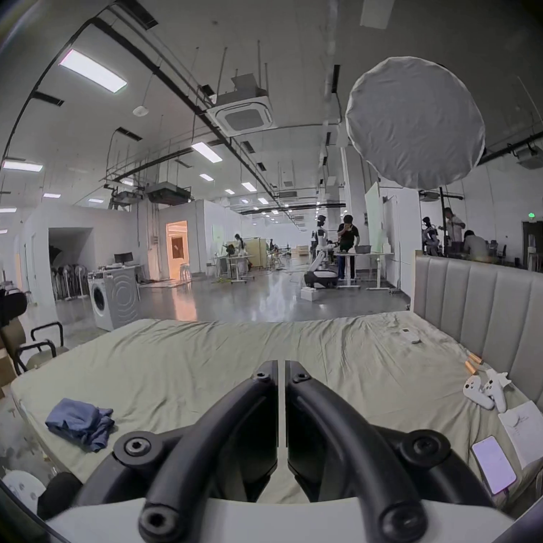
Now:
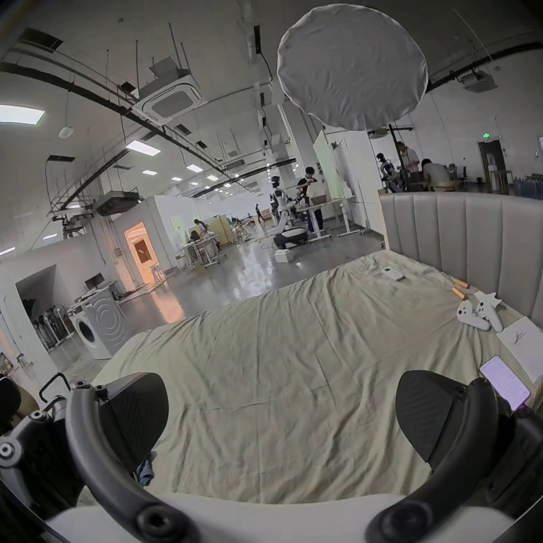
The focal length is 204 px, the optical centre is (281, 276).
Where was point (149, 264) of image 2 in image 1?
[179, 261]
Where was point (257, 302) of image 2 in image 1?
[270, 327]
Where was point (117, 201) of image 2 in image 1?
[168, 193]
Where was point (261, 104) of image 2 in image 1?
[326, 143]
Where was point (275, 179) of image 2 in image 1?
[321, 218]
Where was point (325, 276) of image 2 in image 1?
[343, 322]
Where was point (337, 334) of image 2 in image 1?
[337, 380]
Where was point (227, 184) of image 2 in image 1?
[275, 211]
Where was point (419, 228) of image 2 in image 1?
[446, 296]
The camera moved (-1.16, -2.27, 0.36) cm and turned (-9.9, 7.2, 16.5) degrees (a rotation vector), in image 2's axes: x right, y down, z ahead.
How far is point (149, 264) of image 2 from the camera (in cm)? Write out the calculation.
Match in image 1: (179, 261)
Lens distortion: too large to triangulate
Depth ≈ 663.1 cm
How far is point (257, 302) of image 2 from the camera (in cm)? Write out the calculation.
Match in image 1: (270, 327)
Lens distortion: small
With the camera's turn undone = (270, 327) rotated by (9.9, -7.2, -16.5) degrees = (255, 296)
Parallax in y = 296 - 302 = -6 px, too small to triangulate
Depth ≈ 113.9 cm
